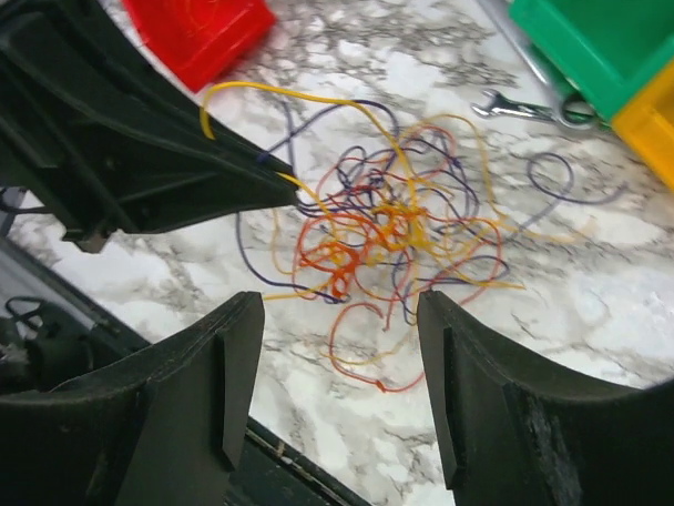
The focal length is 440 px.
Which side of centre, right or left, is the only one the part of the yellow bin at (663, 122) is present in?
Right.
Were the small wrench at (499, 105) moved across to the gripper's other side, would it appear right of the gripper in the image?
No.
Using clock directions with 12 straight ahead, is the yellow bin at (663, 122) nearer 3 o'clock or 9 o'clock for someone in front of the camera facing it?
9 o'clock.
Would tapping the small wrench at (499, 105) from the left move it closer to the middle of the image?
No.
